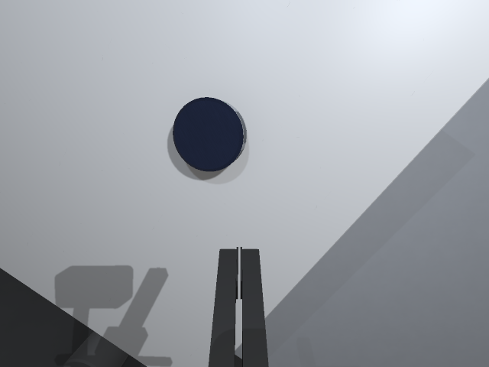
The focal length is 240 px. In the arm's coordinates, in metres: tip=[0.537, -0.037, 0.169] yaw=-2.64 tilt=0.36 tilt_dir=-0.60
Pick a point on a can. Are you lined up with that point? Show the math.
Can: at (209, 134)
Where the gripper would land: (266, 171)
Gap right in the image ≈ -0.064 m
Gap up in the image ≈ 0.048 m
Image right, in the arm's axes = (cos(yaw), sin(yaw)) = (cos(-2.64), sin(-2.64)) = (-0.877, -0.481)
Image up, in the arm's axes = (-sin(yaw), cos(yaw)) = (0.481, -0.877)
Move = gap right × image right + gap up × image up = -0.064 × (-0.877, -0.481) + 0.048 × (0.481, -0.877) = (0.079, -0.011) m
New position = tip + move = (0.537, -0.037) + (0.079, -0.011) = (0.616, -0.048) m
Length of the move = √(0.079² + (-0.011)²) = 0.080 m
Lined up (within 0.02 m)? 0.080 ≥ 0.02, so no
